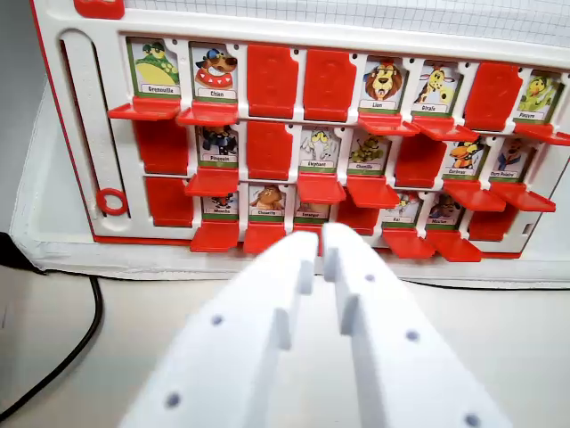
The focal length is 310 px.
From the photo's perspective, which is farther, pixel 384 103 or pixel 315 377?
pixel 315 377

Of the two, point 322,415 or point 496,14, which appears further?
point 322,415

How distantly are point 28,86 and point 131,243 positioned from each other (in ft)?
0.500

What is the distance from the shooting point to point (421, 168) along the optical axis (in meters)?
0.199

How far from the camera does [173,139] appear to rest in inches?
7.24

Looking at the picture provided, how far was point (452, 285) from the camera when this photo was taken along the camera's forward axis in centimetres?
24.3

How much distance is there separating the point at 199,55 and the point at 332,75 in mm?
73

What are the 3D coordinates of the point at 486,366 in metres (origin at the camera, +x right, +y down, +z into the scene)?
(0.151, 0.123, 0.232)

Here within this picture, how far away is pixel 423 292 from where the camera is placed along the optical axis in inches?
9.66

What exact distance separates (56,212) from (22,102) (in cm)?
9.1

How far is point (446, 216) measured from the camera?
0.739ft

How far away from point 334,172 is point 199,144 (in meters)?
0.089

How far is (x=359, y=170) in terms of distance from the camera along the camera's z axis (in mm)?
206

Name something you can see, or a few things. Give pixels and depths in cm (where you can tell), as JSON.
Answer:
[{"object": "dog card marked Chien", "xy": [214, 71], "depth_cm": 17.2}, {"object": "black cable", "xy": [85, 340]}, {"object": "red ring", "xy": [111, 201]}]

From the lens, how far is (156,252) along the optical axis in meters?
0.224

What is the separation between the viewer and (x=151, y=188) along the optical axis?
7.80 inches

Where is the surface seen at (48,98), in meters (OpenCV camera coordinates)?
(-0.194, -0.085, 0.251)
